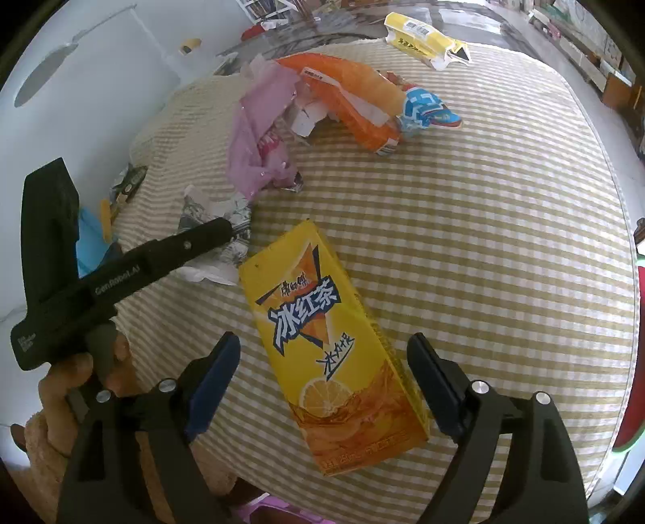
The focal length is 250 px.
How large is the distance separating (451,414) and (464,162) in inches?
6.46

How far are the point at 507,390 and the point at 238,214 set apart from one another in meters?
0.217

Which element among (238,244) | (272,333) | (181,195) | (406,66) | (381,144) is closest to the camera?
(272,333)

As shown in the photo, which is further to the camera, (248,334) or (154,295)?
(154,295)

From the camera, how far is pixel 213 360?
85 millimetres

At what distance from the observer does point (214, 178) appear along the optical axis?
247 mm

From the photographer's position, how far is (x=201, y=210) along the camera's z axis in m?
0.168

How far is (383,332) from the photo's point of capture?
138 mm

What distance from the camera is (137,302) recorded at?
24.4cm

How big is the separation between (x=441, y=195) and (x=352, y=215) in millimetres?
64

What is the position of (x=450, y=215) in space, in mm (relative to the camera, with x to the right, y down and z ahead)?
(82, -36, 143)

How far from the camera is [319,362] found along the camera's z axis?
0.365 ft

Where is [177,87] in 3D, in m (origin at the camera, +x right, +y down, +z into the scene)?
(-0.397, -0.503, 0.448)

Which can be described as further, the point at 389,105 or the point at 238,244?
the point at 238,244

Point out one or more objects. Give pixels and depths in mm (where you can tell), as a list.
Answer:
- orange bag [355,100]: 137 mm
- pink wrapper [257,136]: 157 mm
- yellow drink carton [327,342]: 113 mm
- yellow packet [423,38]
- paper cup [240,247]: 177 mm

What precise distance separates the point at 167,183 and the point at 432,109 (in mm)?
349

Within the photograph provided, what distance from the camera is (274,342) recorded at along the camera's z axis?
4.87 inches

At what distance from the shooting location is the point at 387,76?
5.28 inches
